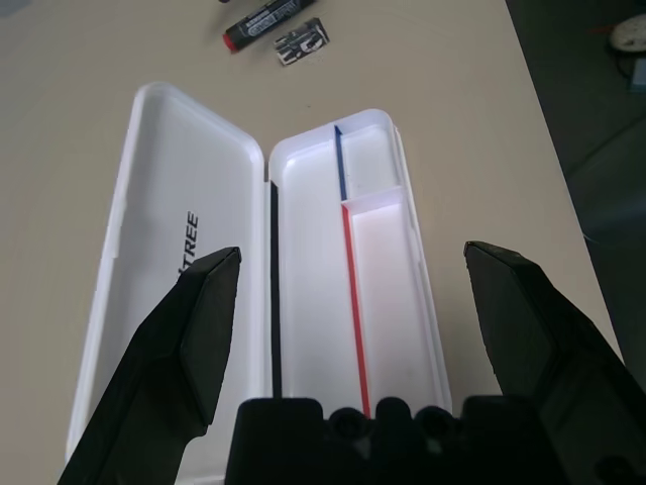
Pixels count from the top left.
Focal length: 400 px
If you measured from the camera, how much farther would the surface at x=623, y=119 be than the surface at x=293, y=385, in m? Format: JSON -> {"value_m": 0.810}
If you measured from the camera, how much farther would the surface at x=396, y=277 be than the surface at x=169, y=386, in m? Format: JSON -> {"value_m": 0.131}
If you measured from the camera, how much farther would the surface at x=520, y=80 be than the surface at x=472, y=309, in m? Format: JSON -> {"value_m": 0.044}
Find the distance between the surface at x=432, y=223 and the camera. Answer in m. Format: JSON -> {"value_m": 0.221}
